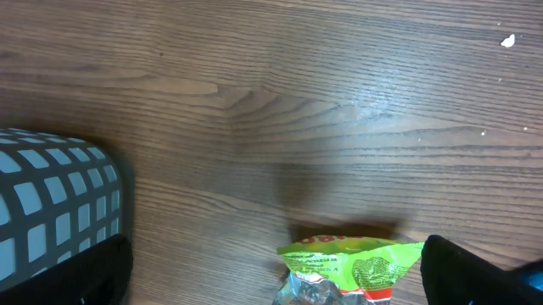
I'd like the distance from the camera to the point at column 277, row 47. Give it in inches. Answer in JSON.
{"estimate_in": 11.4}
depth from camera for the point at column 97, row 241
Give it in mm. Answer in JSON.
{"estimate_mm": 257}
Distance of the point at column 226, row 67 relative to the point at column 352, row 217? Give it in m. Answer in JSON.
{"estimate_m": 0.216}
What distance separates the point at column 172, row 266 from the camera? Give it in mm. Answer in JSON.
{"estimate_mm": 344}
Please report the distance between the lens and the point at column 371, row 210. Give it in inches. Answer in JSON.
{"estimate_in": 11.9}
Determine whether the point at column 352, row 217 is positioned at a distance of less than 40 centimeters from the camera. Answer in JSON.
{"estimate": true}
